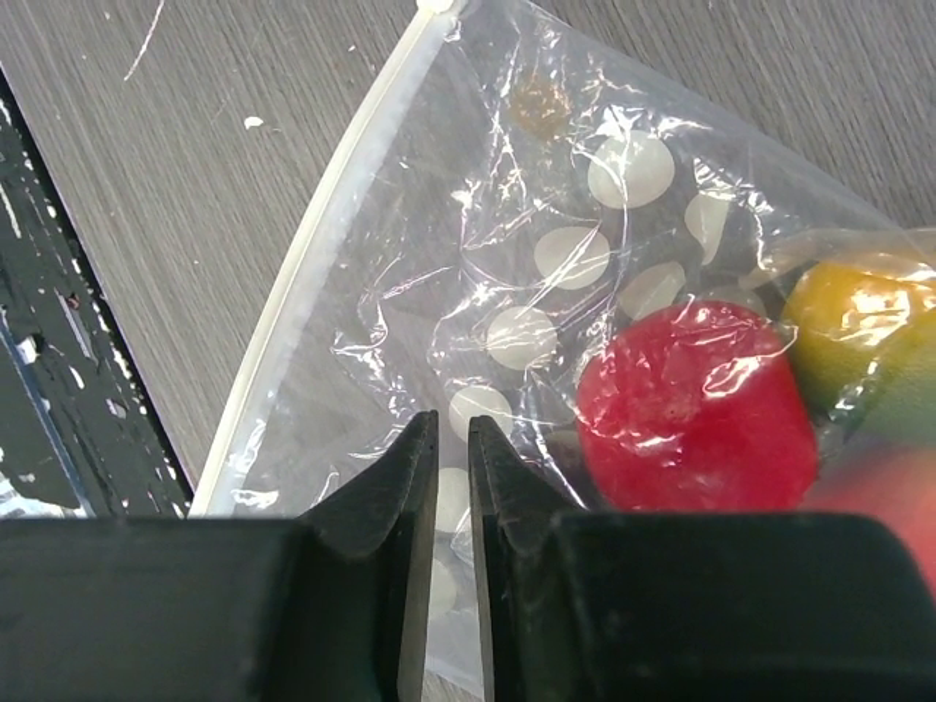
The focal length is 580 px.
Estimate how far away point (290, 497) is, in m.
0.285
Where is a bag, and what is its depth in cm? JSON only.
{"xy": [547, 244], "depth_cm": 24.3}
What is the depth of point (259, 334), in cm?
27.0
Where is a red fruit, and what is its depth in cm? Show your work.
Position in the image: (693, 423)
Edge pixels: (578, 405), (803, 405)
Size in pixels = 803 - 578 = 225 px
Physical size ~ 6.9 cm
Distance = focal length * physical size / size in pixels = 580 * 6.9 / 225 = 17.8 cm
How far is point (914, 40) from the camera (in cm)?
20.6
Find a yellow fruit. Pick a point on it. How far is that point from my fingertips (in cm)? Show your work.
Where the fingertips would meet: at (451, 426), depth ~ 14.9 cm
Yellow fruit: at (863, 354), depth ~ 16.3 cm
Forward = object depth - fingertip depth = 16.3 - 14.9 = 1.4 cm
Right of the fingertips ~ 11.8 cm
Down from the fingertips ~ -1.9 cm
Distance = sqrt(forward**2 + right**2 + down**2) = sqrt(1.4**2 + 11.8**2 + (-1.9)**2) = 12.0 cm
